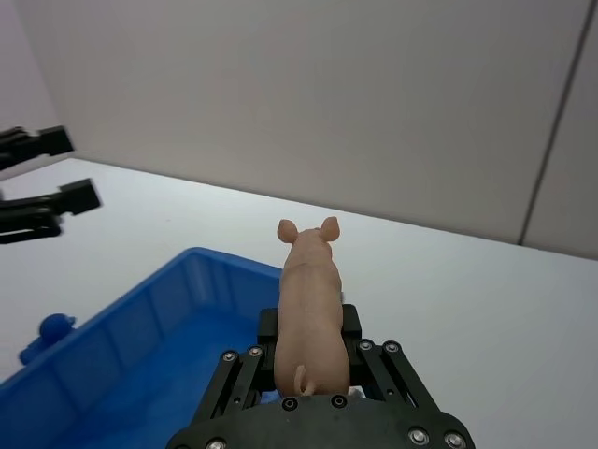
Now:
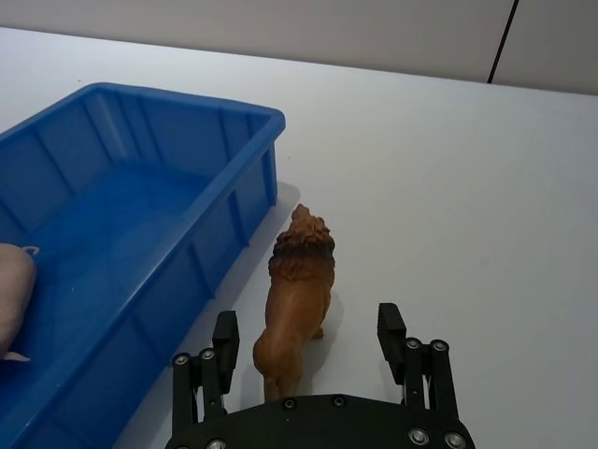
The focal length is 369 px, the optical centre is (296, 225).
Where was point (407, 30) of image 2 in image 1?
[443, 196]
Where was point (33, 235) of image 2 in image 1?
[130, 372]
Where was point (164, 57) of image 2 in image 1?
[237, 202]
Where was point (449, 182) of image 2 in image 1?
[483, 350]
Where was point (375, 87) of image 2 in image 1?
[415, 243]
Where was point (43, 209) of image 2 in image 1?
[141, 350]
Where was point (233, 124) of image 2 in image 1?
hidden
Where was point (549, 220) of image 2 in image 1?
[581, 401]
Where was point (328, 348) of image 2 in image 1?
out of view
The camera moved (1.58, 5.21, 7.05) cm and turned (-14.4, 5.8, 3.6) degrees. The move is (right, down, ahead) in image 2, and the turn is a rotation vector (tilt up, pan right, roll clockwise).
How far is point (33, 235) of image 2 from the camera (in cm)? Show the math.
Match in image 1: (130, 372)
Lens distortion: small
With the camera's turn undone = (130, 372) rotated by (14.4, -5.8, -3.6) degrees = (103, 288)
Shift in x = 103 - 33 = 70 px
Pixels from centre = 103 - 296 = -193 px
Depth = (focal length × move right - pixels from centre × move ahead) / shift = (369 × 1.58 - (-193) × 7.05) / 70 = (583.02 - (-1360.65)) / 70 = 1943.67 / 70 = 27.8 cm
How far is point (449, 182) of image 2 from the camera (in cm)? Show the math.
Match in image 1: (483, 350)
Lens distortion: small
With the camera's turn undone = (483, 350) rotated by (14.4, -5.8, -3.6) degrees = (435, 240)
Shift in y = 240 - 182 = 58 px
Pixels from centre = 240 - 225 = 15 px
Depth = (focal length × move down - pixels from centre × move ahead) / shift = (369 × 5.21 - 15 × 7.05) / 58 = (1922.49 - 105.75) / 58 = 1816.74 / 58 = 31.3 cm
